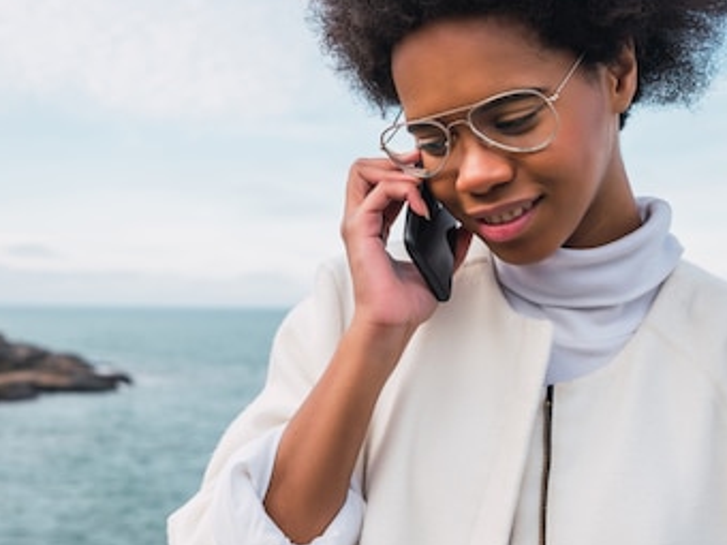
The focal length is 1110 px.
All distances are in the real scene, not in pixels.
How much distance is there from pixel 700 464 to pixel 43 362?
6067 centimetres

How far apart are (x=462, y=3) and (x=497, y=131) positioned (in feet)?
0.41

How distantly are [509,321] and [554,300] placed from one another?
6 centimetres

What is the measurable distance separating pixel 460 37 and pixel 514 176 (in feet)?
0.47

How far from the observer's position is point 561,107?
1.07 meters

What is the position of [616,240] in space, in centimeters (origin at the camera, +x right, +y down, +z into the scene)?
(27, -3, 121)

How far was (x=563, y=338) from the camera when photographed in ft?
3.92

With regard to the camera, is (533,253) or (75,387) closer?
(533,253)

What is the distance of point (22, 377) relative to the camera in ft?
177

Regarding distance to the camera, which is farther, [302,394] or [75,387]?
[75,387]

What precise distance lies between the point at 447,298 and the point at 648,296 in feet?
0.72

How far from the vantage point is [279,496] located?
109cm

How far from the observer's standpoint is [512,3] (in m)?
1.06

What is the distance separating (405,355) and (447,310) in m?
0.07

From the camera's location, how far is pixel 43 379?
178ft

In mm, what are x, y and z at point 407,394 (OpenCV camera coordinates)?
(46, 129, 1176)

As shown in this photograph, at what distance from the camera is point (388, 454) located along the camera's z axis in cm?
115

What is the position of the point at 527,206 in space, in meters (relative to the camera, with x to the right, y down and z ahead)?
(0.16, -0.07, 1.10)

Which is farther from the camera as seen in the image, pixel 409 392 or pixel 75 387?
pixel 75 387

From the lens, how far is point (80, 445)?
4108 centimetres

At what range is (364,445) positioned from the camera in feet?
3.85
